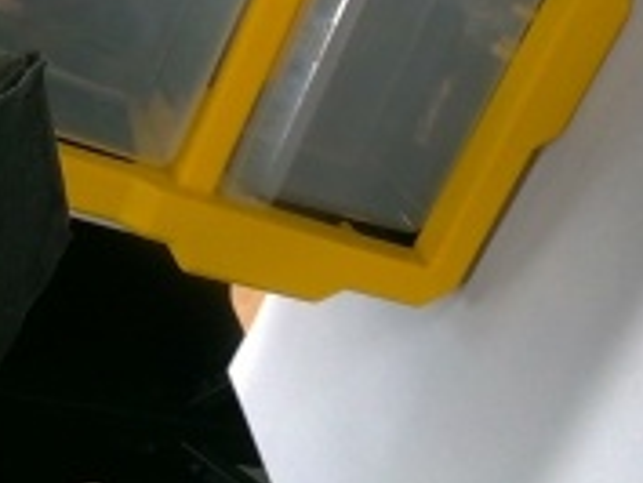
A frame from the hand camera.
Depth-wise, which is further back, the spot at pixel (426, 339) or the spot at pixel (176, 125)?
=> I'd go with the spot at pixel (426, 339).
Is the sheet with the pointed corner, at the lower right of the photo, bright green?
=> No, it is white.
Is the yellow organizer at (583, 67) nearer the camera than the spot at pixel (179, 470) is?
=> Yes
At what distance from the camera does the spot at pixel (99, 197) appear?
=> Its depth is about 23.2 cm.
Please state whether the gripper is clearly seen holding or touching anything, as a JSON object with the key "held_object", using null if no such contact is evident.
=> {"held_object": null}
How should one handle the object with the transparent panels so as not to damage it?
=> Grasp its solid frame, avoiding the clear panels.
